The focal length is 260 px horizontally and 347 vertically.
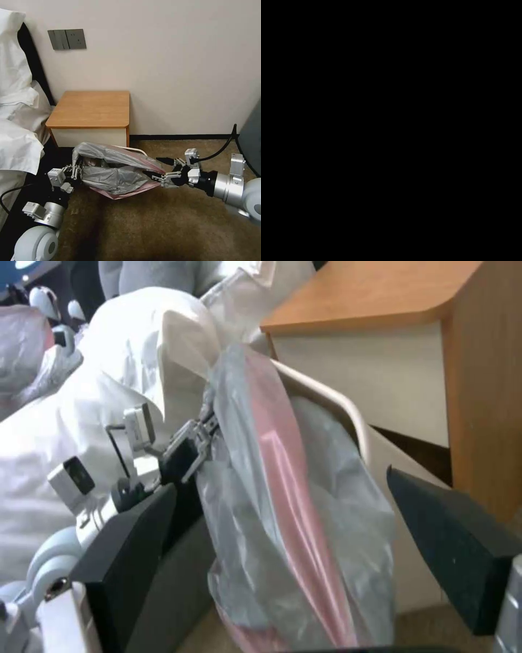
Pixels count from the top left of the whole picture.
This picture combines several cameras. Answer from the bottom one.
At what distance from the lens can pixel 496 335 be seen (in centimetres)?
36.1

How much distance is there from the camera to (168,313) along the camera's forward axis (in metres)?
0.425

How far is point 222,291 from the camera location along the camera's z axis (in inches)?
24.59

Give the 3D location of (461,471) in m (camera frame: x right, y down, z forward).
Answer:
(0.298, 0.014, 0.390)

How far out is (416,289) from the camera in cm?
33.1

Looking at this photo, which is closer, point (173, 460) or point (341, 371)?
point (173, 460)

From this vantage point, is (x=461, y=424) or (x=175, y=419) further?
(x=175, y=419)

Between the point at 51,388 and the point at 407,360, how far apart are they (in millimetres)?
747

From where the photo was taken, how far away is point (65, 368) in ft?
2.008

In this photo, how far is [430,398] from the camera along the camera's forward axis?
14.20 inches

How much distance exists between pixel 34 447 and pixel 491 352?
74.7 centimetres

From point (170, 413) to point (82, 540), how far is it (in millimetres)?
270

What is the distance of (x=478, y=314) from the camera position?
1.053ft

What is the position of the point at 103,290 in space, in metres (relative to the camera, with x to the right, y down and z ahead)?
(-0.765, -0.611, 1.269)

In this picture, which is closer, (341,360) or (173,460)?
(173,460)

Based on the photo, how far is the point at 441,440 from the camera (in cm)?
38.2

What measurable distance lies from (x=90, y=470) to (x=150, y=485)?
0.834ft
